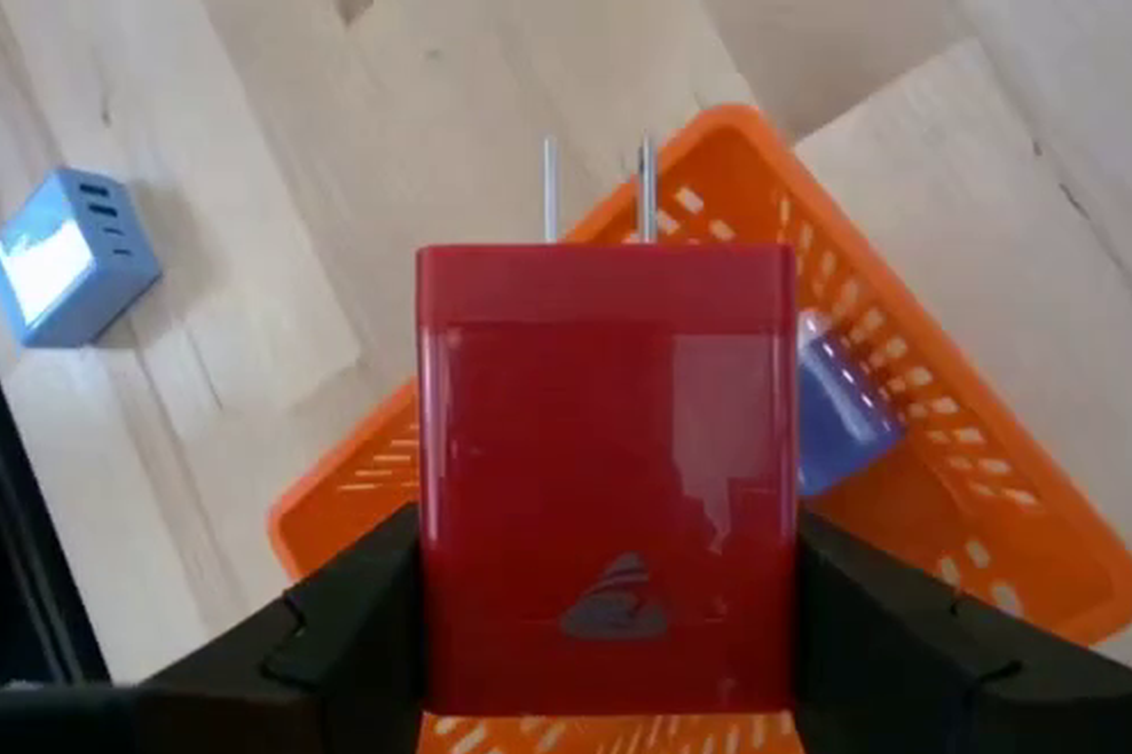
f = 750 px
> which is deeper the orange basket or the blue block located at (67, 255)
The blue block
> Set the gripper width for the blue block located at (67, 255): how wide is it? I need it in inches.
About 2.4 inches
> How much distance lies between the blue block located at (67, 255) and the orange basket located at (968, 505), point to point? I need it in inches.
About 11.5 inches
